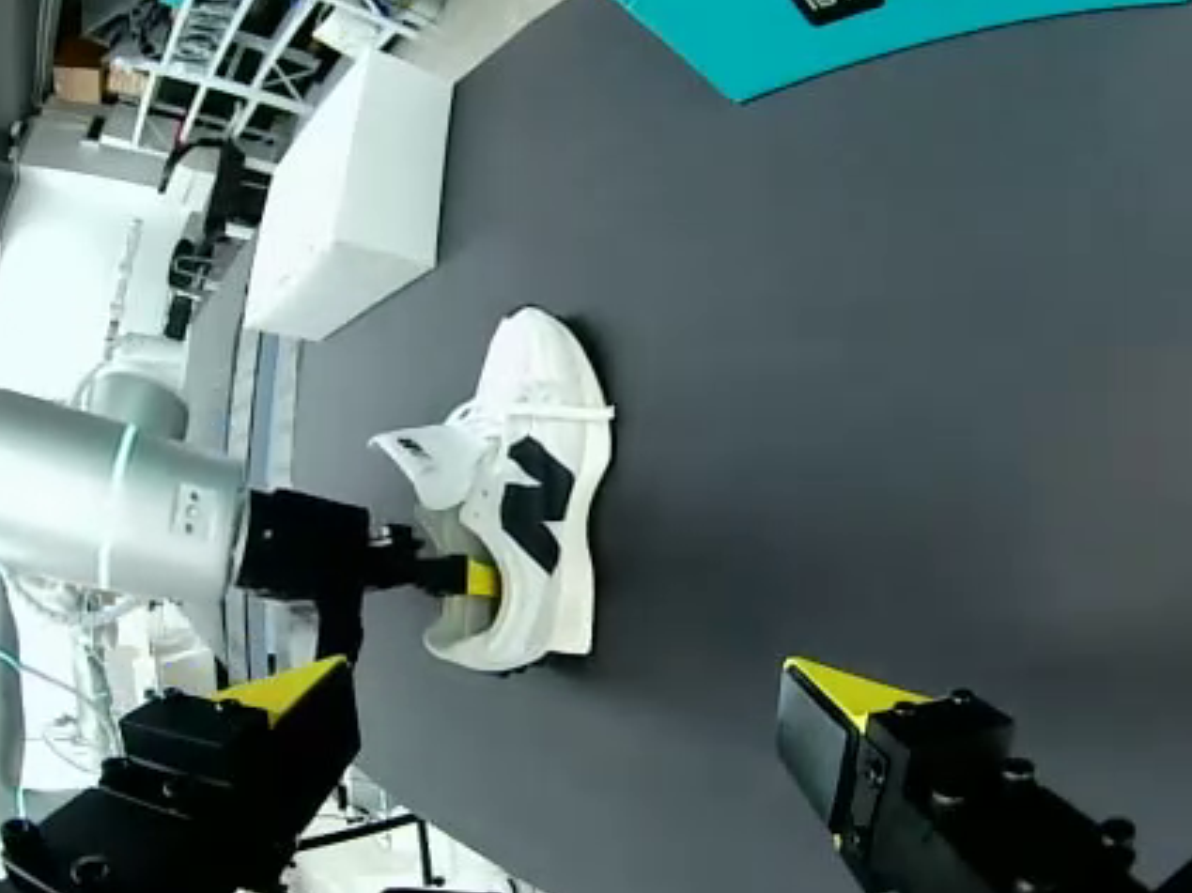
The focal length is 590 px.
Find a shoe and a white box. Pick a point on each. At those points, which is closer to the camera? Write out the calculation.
Shoe: pixel (517, 457), depth ≈ 43.8 cm
White box: pixel (348, 232), depth ≈ 59.2 cm
Compare the depths: 43.8 < 59.2
Answer: shoe
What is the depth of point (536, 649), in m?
0.44
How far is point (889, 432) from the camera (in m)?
0.31
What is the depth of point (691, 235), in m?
0.42
